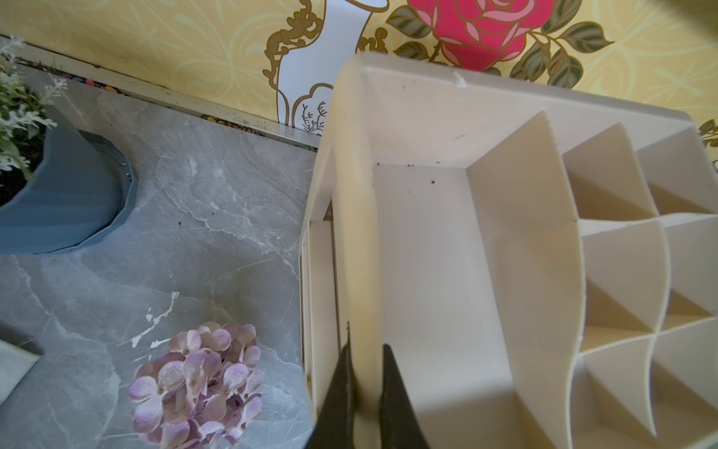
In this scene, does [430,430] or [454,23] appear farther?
[454,23]

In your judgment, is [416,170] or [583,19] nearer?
[416,170]

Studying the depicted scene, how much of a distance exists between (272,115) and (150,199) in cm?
19.0

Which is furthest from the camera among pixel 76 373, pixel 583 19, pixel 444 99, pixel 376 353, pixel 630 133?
pixel 76 373

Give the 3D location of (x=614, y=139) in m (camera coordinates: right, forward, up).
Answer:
(0.152, 0.151, 0.044)

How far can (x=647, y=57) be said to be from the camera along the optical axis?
239mm

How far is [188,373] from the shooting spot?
19.1 centimetres

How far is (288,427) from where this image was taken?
0.283m

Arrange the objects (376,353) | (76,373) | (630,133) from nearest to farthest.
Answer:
1. (376,353)
2. (630,133)
3. (76,373)

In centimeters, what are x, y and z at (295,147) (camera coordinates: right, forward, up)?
(-9.9, 37.6, 9.8)

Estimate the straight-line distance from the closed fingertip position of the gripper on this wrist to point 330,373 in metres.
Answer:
0.104

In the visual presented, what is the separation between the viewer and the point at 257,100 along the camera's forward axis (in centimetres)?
35.6

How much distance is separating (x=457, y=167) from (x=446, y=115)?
8.1 cm

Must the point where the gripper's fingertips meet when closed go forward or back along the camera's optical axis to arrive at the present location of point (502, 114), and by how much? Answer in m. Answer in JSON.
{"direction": "forward", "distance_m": 0.038}

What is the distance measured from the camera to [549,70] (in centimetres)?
26.3

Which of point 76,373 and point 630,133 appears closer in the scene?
point 630,133

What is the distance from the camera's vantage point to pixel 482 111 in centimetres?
12.9

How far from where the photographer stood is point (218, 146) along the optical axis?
34.3 cm

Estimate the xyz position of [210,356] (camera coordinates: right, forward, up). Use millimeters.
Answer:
(-120, 200, -103)

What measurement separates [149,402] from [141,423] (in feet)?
0.043

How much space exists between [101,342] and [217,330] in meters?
0.153

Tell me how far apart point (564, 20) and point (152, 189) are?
46.1 centimetres

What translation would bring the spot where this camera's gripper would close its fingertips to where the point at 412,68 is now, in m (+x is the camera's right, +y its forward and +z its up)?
(0.021, 0.007, 0.107)

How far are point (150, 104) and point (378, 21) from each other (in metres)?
0.311

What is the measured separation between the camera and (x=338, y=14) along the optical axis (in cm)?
24.0

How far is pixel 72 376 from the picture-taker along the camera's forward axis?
24.5 centimetres

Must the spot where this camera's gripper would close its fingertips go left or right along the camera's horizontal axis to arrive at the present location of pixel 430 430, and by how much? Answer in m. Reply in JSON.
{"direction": "right", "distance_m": 0.045}
